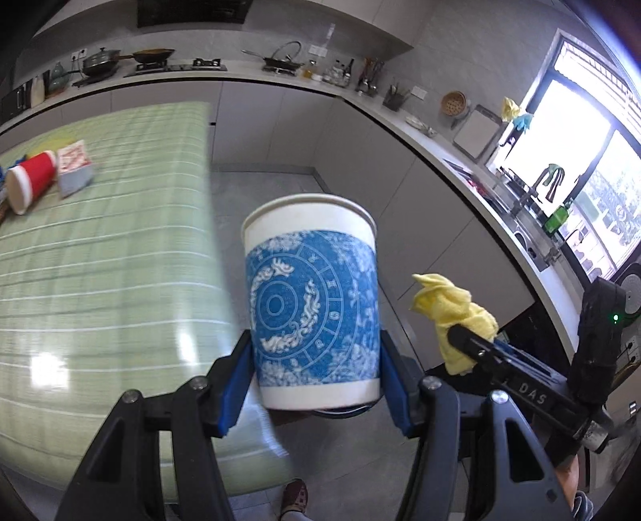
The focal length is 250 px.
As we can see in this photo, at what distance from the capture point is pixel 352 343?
89mm

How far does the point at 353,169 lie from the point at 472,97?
1.062 meters

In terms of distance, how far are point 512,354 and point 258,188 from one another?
186.3 cm

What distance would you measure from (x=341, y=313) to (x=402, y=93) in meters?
2.232

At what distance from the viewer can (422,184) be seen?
3.510ft

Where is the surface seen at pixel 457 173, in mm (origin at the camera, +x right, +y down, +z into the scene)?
(662, -457, 915)

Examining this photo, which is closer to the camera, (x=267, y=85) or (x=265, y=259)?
(x=265, y=259)

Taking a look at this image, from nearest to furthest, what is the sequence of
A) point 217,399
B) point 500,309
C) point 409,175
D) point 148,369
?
1. point 217,399
2. point 148,369
3. point 500,309
4. point 409,175

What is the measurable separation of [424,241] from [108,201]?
122.5 centimetres

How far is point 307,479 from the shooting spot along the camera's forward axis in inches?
28.77

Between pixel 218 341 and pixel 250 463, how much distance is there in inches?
3.56

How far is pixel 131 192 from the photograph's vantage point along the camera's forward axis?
0.713 ft

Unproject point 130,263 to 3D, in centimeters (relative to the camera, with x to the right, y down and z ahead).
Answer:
(-16.0, -0.8, 16.9)

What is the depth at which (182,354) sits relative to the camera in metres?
0.145

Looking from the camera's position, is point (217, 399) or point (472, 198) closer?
point (217, 399)

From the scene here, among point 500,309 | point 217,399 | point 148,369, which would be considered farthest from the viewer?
point 500,309

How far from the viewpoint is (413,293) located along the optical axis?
1.252m

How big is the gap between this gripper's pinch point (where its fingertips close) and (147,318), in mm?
125

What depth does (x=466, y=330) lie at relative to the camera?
160 mm

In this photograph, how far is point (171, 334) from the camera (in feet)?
0.491

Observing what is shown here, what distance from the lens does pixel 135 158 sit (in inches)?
10.12

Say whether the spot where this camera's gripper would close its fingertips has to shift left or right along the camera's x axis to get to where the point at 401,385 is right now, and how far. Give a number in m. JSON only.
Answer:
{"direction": "right", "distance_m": 0.031}

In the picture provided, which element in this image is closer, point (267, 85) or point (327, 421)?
point (327, 421)

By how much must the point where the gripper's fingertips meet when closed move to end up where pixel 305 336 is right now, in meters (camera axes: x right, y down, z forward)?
(-0.003, -0.011, -0.043)

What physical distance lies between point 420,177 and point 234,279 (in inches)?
42.71

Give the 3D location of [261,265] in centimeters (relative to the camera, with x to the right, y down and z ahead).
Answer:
(-2.2, -0.3, 10.0)

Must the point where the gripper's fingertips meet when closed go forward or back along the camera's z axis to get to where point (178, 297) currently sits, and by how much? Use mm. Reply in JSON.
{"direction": "forward", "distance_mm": 38}
